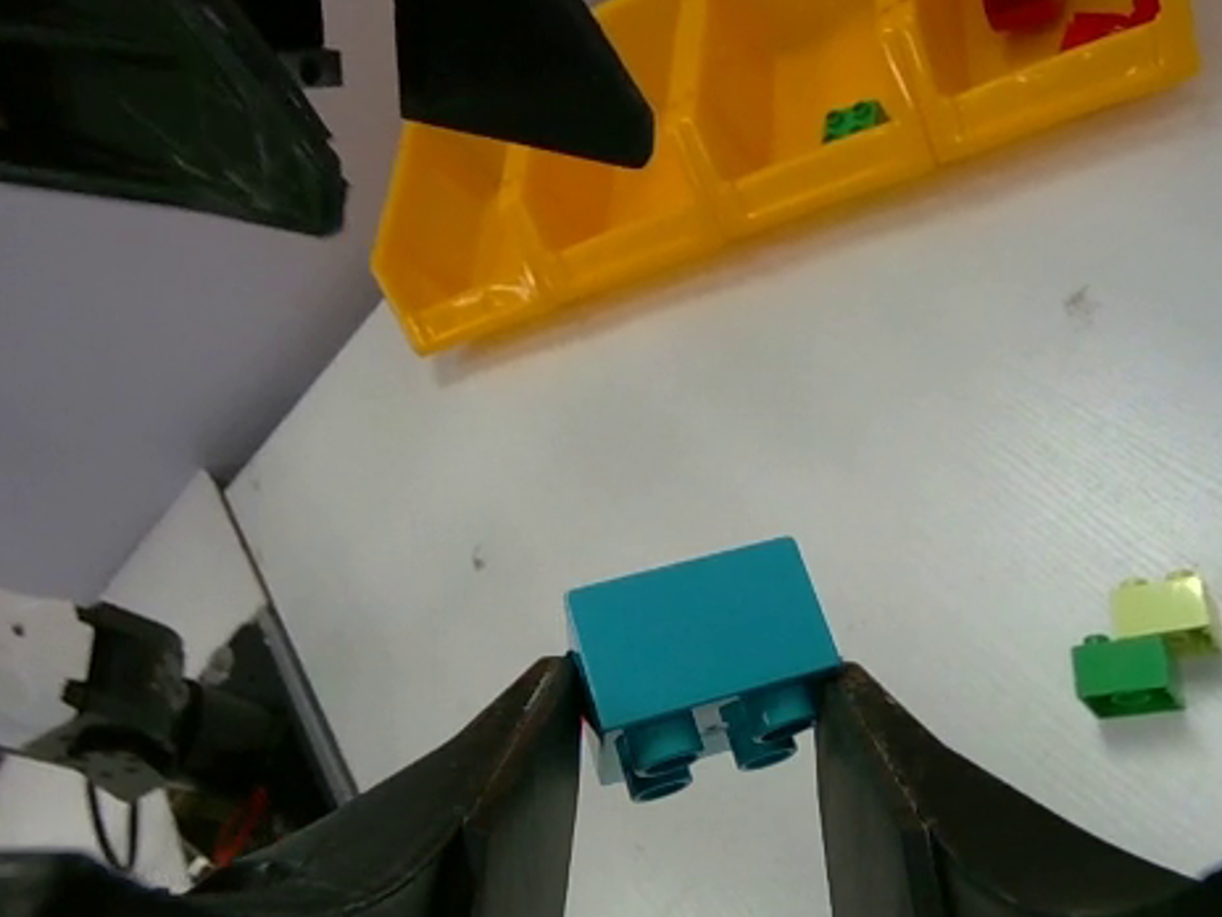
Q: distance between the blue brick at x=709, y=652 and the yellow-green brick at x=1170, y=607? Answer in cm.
Roughly 28.0cm.
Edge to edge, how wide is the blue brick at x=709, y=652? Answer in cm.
I'd put it at 3.2cm.
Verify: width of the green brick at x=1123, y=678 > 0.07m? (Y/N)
N
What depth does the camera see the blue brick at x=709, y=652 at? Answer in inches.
5.2in.
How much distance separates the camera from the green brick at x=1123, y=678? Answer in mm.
It's roughly 359mm from the lens.
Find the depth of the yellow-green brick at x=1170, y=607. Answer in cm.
I'd estimate 36.0cm.
